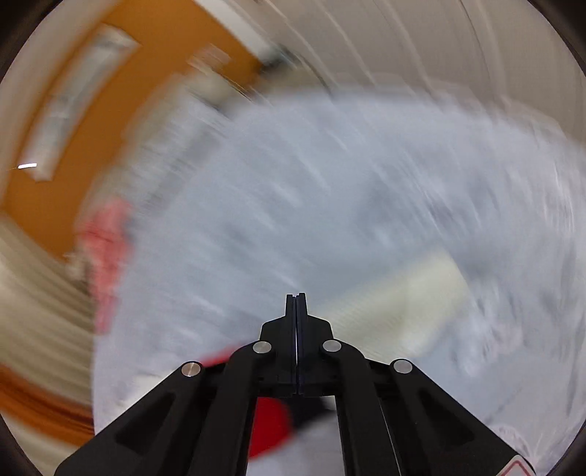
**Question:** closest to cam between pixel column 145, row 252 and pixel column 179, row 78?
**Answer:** Pixel column 145, row 252

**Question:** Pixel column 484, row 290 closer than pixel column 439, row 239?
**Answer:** Yep

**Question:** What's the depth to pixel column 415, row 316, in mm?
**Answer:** 155 mm

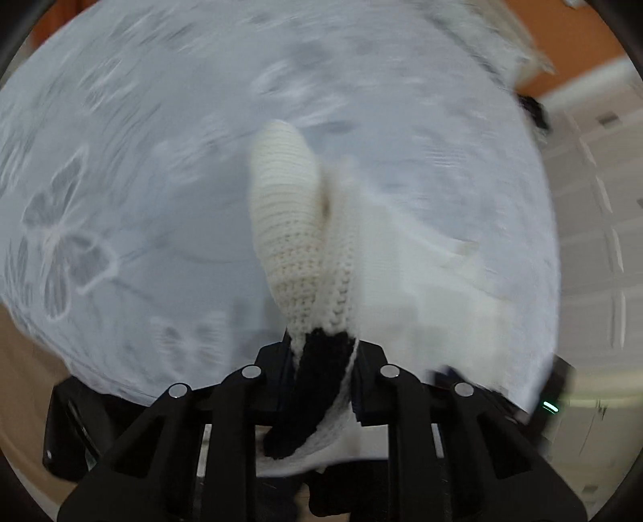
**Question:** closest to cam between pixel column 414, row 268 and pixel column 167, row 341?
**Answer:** Pixel column 167, row 341

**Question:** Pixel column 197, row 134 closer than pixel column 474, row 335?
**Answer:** Yep

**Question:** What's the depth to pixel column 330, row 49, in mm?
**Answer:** 311 mm

